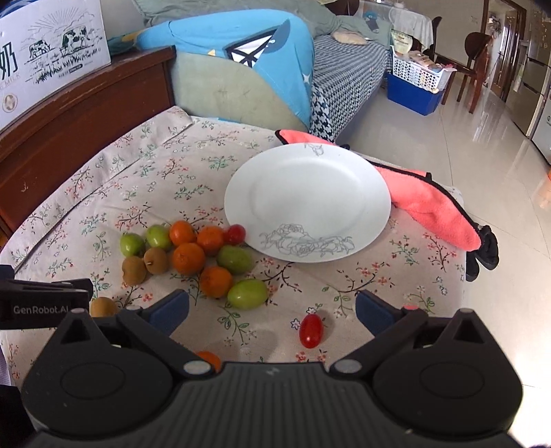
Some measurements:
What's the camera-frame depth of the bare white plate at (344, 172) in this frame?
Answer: around 0.34m
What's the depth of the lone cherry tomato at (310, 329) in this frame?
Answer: around 0.21m
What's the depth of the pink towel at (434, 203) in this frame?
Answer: around 0.28m
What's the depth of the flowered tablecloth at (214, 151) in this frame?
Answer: around 0.43m
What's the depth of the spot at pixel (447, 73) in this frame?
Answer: around 1.12m
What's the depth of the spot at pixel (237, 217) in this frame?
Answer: around 0.30m
